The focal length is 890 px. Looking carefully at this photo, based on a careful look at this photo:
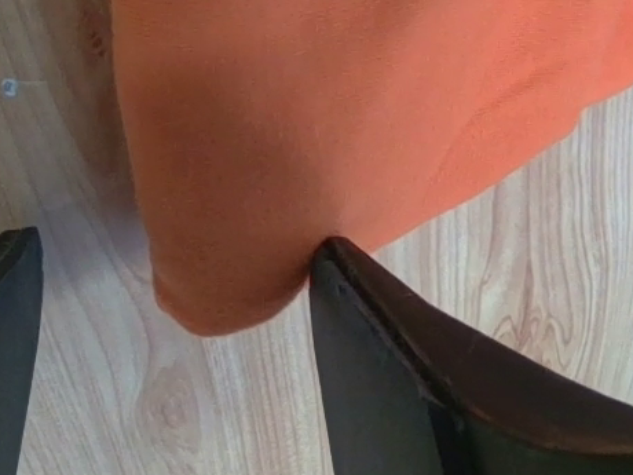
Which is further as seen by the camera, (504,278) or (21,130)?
(504,278)

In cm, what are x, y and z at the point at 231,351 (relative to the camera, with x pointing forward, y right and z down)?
(19.6, -1.9, 2.5)

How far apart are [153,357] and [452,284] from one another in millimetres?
83

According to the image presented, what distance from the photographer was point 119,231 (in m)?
0.161

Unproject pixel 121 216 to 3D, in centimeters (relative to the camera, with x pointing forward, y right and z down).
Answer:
(16.0, -3.6, -0.4)

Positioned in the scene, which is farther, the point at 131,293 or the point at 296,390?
the point at 296,390

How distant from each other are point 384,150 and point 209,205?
0.036 m

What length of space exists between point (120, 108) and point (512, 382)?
85 mm

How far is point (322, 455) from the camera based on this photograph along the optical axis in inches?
9.29

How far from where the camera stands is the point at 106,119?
14.7 centimetres

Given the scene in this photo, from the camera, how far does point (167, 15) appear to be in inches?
5.02

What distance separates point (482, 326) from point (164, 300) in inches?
4.59

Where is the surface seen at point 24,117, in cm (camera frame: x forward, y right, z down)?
(13.7, -4.7, -1.9)

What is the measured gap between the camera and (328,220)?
159 mm

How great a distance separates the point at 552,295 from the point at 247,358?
0.333 ft

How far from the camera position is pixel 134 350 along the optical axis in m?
0.178

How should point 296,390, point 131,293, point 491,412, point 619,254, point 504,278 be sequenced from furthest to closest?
point 619,254, point 504,278, point 296,390, point 131,293, point 491,412

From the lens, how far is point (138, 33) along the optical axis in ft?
0.424

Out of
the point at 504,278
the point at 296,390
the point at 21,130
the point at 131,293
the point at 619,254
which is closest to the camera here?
the point at 21,130

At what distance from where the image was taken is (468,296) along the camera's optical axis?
238mm

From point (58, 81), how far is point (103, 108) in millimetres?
10

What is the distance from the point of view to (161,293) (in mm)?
156

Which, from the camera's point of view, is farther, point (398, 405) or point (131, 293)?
point (131, 293)
